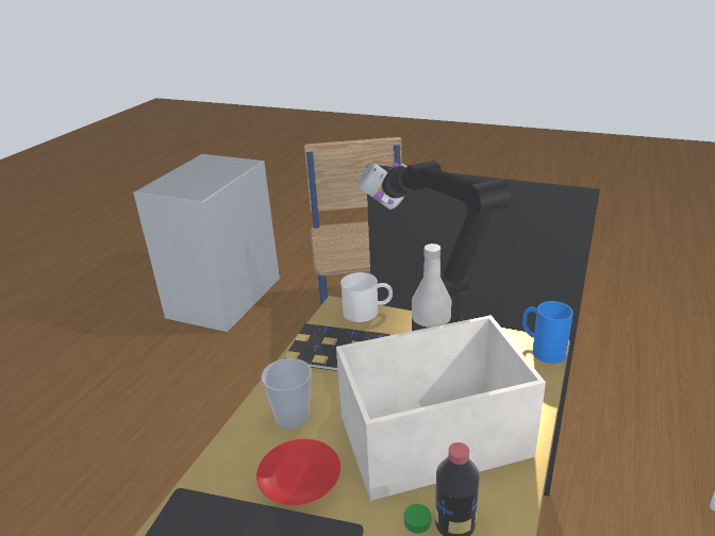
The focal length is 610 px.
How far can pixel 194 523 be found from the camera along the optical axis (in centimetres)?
96.1

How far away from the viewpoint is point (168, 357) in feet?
9.042

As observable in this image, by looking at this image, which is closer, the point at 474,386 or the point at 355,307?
the point at 474,386

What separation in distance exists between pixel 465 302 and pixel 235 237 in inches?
55.71

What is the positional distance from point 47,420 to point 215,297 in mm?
828

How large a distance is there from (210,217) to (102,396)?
86.4 cm

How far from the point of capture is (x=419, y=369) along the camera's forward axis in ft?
3.751

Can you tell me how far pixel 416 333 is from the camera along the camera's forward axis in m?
1.099

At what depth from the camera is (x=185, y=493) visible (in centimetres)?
101.2

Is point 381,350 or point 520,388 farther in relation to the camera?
point 381,350

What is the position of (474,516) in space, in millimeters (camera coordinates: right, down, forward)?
(176, 375, 911)

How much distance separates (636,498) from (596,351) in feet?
2.565

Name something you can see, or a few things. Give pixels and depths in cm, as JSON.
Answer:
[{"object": "cap", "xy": [417, 518], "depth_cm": 94.1}, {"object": "plate", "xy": [298, 471], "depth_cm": 104.9}, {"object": "cup", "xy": [293, 400], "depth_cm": 109.8}, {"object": "mug", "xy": [362, 301], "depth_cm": 140.2}]

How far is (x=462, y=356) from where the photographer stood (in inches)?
45.52

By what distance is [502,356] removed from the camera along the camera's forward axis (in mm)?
1095

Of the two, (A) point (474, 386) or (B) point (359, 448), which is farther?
(A) point (474, 386)

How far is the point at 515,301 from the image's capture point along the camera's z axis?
1689 millimetres

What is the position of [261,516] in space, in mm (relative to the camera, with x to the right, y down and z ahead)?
(-152, 393, 966)
